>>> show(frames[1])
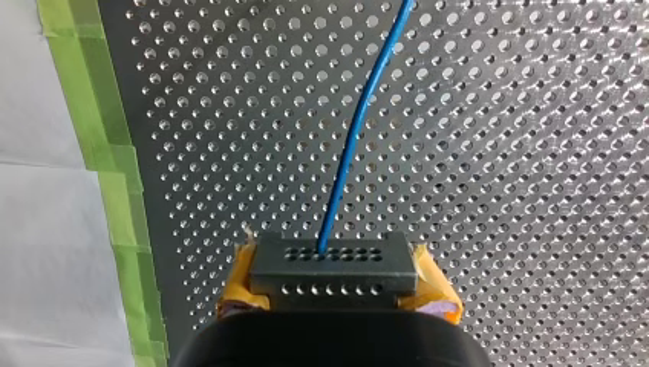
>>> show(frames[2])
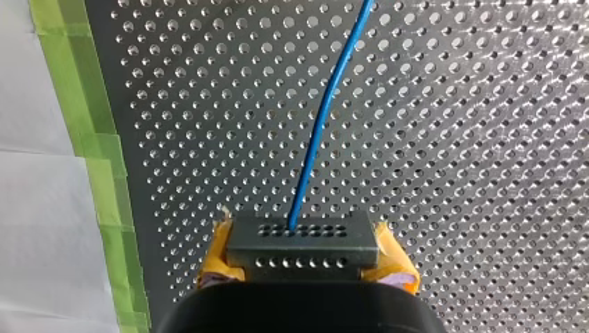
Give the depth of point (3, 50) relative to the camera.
15 in

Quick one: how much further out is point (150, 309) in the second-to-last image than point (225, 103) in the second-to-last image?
4 in

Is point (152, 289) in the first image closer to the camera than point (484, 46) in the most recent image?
no

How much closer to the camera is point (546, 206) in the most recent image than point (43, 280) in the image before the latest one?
4 in

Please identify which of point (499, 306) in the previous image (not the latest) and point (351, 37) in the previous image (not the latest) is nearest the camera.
point (351, 37) in the previous image (not the latest)

